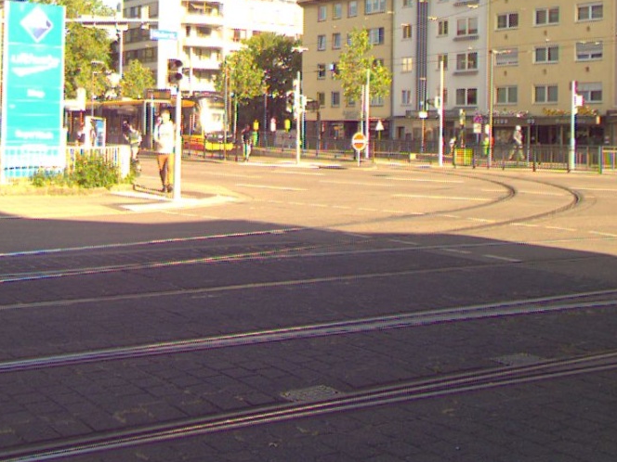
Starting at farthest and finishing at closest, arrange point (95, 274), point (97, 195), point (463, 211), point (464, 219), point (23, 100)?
point (23, 100), point (97, 195), point (463, 211), point (464, 219), point (95, 274)

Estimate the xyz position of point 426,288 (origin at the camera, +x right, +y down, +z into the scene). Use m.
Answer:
(0.96, 0.45, 8.09)

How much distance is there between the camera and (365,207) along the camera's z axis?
16.1m

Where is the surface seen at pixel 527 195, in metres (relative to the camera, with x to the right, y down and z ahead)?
(4.39, -0.76, 19.77)

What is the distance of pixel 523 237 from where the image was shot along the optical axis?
12.1 metres

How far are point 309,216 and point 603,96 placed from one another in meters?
57.6

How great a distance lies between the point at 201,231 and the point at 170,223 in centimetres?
128

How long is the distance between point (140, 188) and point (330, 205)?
4828 mm

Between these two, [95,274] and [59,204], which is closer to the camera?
[95,274]

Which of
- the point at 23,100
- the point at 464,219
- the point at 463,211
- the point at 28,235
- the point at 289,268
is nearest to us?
the point at 289,268

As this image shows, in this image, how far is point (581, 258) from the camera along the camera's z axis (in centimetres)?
1042

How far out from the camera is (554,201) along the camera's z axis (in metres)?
18.4

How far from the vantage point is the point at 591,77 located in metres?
68.1

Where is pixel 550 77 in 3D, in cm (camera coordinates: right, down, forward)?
(1757, -1106, 7061)

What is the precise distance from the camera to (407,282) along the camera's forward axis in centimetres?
830

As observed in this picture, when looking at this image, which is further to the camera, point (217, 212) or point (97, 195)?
point (97, 195)

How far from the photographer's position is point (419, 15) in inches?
3123

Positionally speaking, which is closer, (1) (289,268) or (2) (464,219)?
(1) (289,268)

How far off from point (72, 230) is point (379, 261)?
415 centimetres

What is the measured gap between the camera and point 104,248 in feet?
32.3

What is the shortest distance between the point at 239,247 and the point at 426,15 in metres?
71.9

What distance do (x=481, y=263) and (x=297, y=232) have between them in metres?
2.81

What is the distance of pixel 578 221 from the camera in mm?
14545
